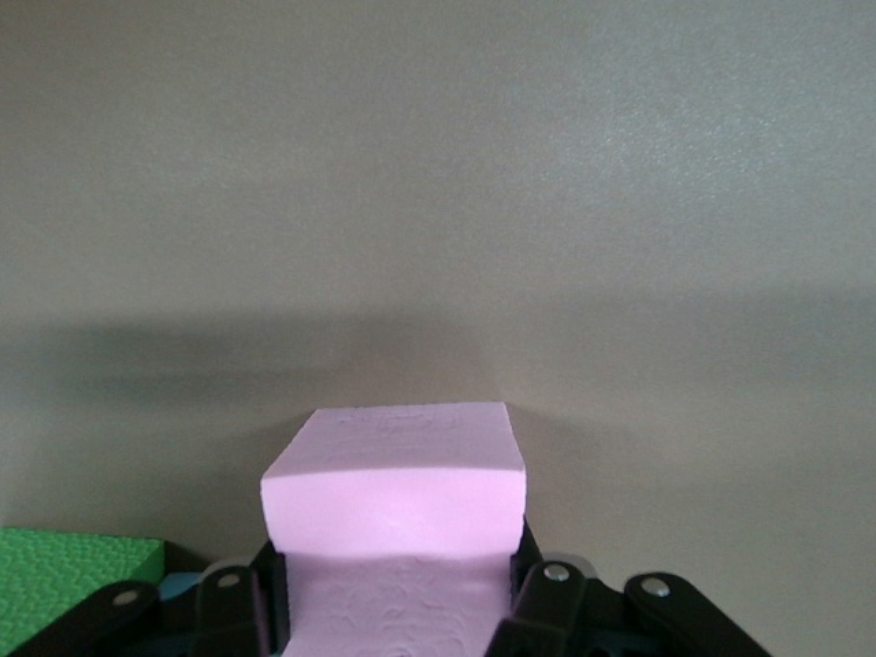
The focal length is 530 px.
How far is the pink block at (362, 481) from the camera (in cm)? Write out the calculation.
True size ≈ 6.0 cm
Edges: (260, 481), (526, 481)
Apparent size = 526 - 260 = 266 px
Depth = focal length * true size / apparent size = 530 * 6.0 / 266 = 12.0 cm
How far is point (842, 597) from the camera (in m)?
0.185
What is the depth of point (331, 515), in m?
0.120
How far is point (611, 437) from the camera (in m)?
0.177
